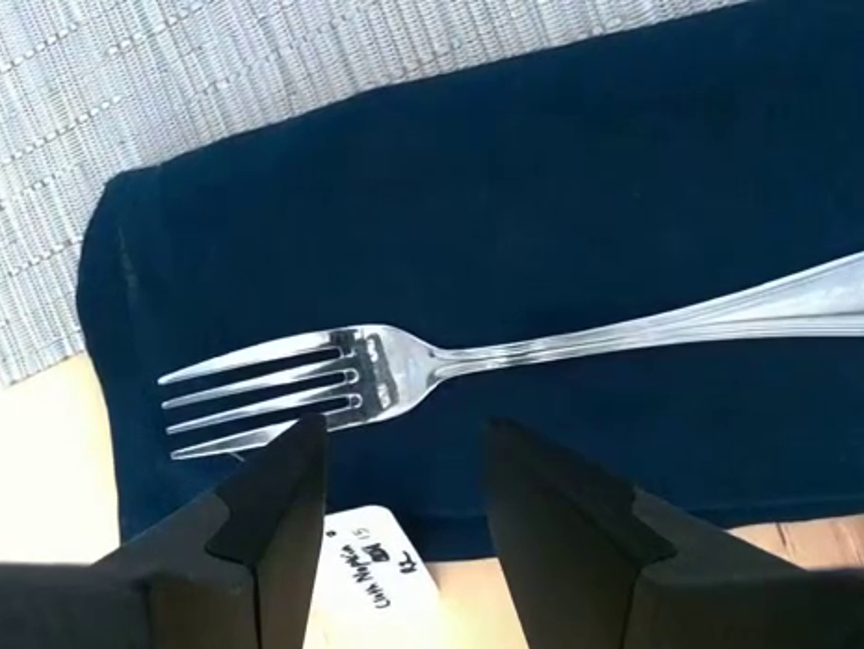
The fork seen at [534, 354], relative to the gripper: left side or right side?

Right, as far as I can tell.

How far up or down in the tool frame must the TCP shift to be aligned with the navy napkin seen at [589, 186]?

The up/down move of the end effector in its own frame that lines it up with the navy napkin seen at [589, 186] is 4.0 centimeters up.

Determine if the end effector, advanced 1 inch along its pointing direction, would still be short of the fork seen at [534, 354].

yes

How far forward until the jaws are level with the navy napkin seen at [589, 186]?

The navy napkin seen at [589, 186] is 6.0 centimeters ahead.

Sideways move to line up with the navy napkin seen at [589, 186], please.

5.0 centimeters to the right, more or less.

